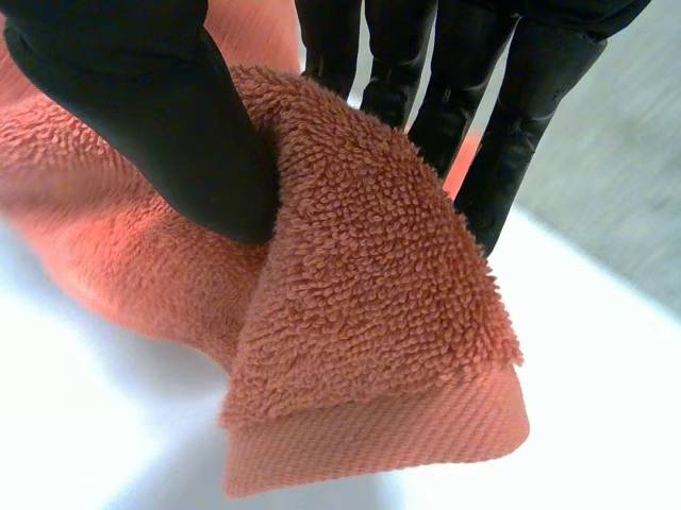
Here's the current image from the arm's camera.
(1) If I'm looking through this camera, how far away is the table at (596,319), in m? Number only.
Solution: 0.434
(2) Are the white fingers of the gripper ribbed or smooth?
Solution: The fingers are black, not white.
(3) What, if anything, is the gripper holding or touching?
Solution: The gripper is grasping a coral-orange terry towel.
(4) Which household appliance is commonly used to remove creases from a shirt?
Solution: A clothes iron
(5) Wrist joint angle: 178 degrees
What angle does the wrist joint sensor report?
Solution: The wrist joint sensor reports an angle of 178 degrees.
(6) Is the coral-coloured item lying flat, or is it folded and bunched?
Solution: Folded and bunched
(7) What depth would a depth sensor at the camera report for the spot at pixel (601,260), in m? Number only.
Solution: 0.558
